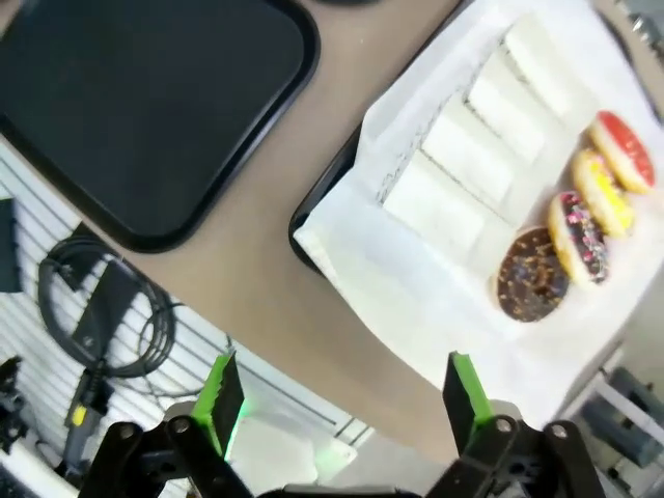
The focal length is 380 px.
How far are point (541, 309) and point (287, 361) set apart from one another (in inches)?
8.36

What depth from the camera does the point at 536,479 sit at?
0.082 m

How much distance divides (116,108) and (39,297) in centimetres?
28.9

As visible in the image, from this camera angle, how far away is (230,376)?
127mm

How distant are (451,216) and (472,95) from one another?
8.6cm

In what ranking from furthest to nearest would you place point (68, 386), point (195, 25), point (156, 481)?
point (68, 386), point (195, 25), point (156, 481)

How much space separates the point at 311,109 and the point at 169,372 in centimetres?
33.8

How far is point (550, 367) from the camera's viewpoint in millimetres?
286

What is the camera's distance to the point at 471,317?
0.920 feet

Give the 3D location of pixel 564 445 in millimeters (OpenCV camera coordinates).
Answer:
(63, 49, 77)

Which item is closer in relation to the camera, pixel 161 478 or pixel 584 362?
pixel 161 478

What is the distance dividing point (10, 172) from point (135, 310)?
0.803ft

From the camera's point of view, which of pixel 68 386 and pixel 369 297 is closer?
pixel 369 297

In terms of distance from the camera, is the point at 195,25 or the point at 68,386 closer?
the point at 195,25

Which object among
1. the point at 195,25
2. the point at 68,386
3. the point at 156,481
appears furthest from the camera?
the point at 68,386

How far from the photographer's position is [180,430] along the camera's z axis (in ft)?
0.302

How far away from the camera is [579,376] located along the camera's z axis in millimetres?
291

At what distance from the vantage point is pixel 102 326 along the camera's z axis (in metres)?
0.385

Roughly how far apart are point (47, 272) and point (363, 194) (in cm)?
38.2

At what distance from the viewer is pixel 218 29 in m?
0.221

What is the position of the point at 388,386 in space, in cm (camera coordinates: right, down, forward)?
(5.4, 11.0, 31.6)

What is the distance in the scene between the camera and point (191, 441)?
3.45 inches

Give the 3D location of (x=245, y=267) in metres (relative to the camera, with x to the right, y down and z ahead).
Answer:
(-0.061, 0.005, 0.279)
